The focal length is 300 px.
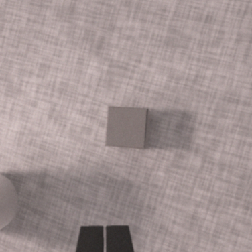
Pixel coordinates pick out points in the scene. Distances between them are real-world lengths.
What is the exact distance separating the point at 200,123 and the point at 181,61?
5.7cm

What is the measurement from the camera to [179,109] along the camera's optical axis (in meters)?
0.267

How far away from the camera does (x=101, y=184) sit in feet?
0.898

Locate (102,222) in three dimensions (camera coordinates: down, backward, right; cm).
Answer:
(9.0, -27.1, -2.1)

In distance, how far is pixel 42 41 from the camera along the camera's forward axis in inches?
11.50

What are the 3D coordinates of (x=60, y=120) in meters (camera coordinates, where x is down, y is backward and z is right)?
(-0.005, -0.284, -0.063)

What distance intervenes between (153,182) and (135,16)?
0.153 m

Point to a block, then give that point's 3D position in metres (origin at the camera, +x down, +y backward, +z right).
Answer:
[128, 127], at (0.002, -0.240, 0.002)

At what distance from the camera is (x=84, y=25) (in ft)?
0.939

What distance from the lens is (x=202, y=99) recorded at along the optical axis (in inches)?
10.42

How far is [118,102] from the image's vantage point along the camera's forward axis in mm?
276

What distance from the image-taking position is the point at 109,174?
27.3 centimetres

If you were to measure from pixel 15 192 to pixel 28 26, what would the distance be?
16.5 centimetres

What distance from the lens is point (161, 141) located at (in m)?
0.268
